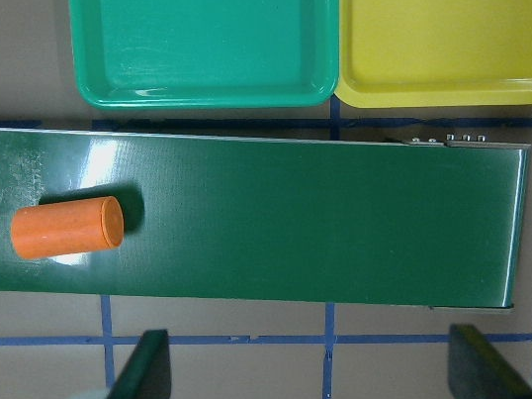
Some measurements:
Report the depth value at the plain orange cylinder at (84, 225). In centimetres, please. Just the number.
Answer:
38.7
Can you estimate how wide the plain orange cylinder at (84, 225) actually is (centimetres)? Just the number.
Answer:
4.4
